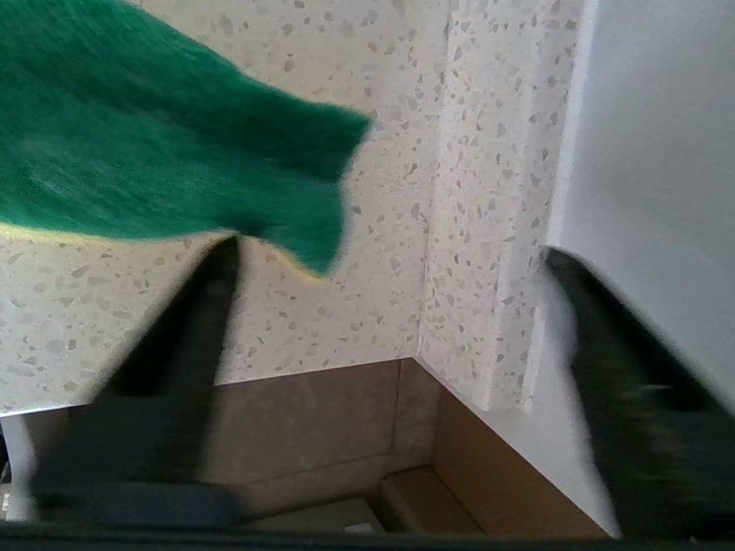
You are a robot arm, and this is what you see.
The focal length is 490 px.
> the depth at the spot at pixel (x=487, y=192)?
0.156 m from the camera.
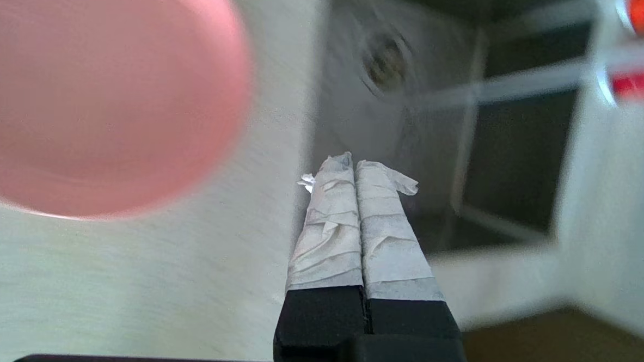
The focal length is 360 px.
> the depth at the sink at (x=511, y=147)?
0.659 m from the camera.
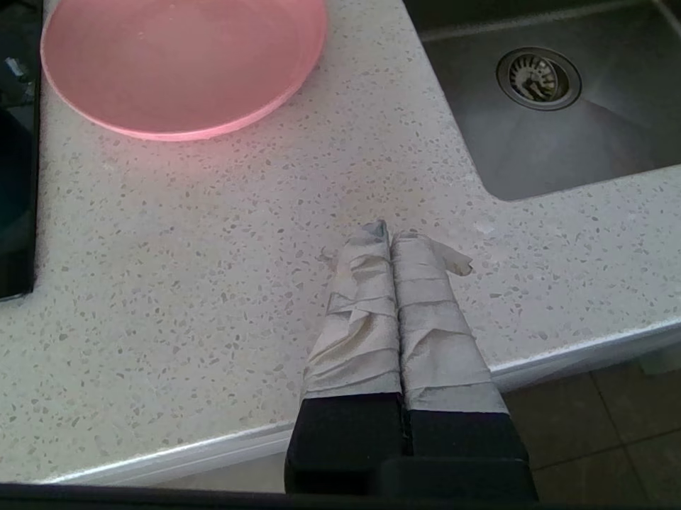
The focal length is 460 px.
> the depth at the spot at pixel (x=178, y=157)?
0.315 m from the camera.
